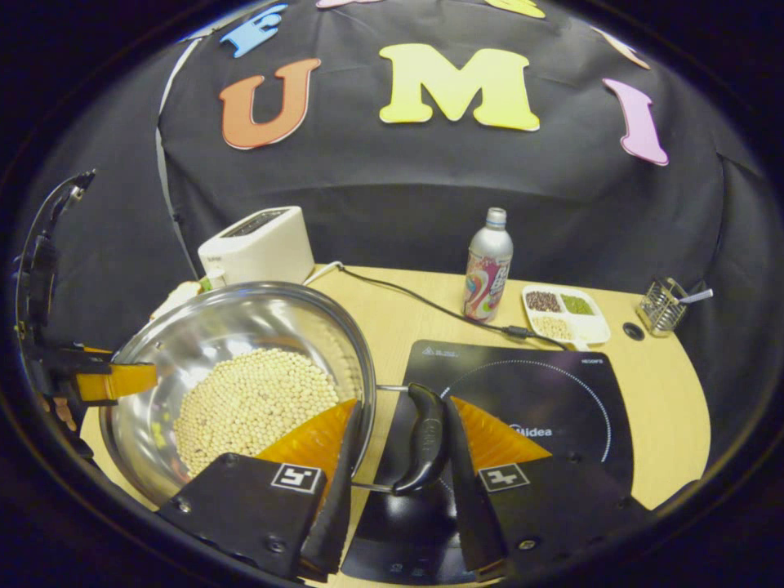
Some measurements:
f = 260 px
How far off is the pot from whoever took this picture in cm?
roughly 23.9 cm
Give me the width of the drink bottle, please. Answer in cm.
roughly 6.4 cm
Which is the more faraway one, the drink bottle or the black induction cooktop?
the drink bottle
